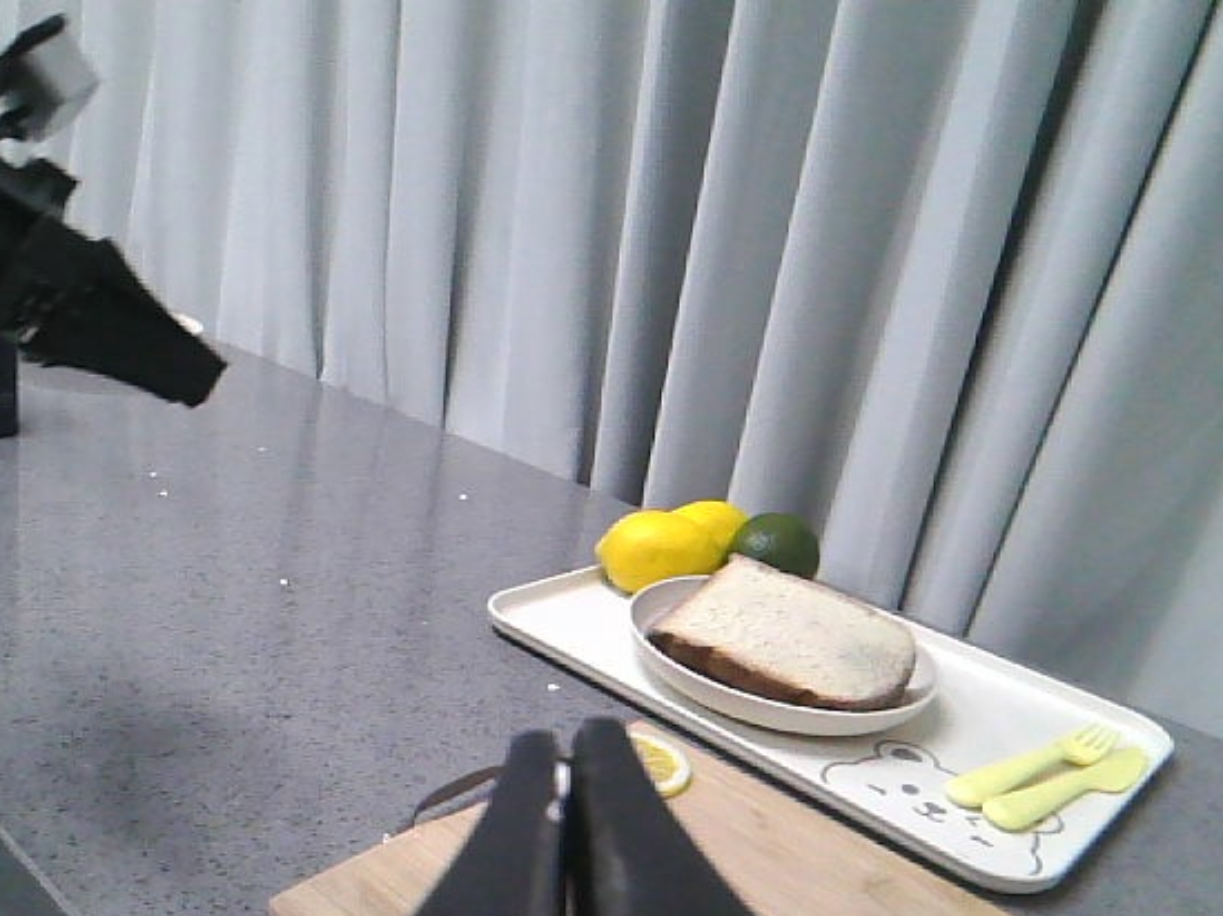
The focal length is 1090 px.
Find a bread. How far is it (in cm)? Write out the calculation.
Location: (771, 634)
Edges: (683, 601), (904, 682)
Size in the image = √((904 − 683)² + (682 − 601)²) = 235 px
True size ≈ 13.6 cm
Distance = focal length × true size ÷ size in the image = 1090 × 13.6 ÷ 235 = 63.1 cm
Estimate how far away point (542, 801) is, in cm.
9.4
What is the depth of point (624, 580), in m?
0.783
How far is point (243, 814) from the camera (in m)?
0.491
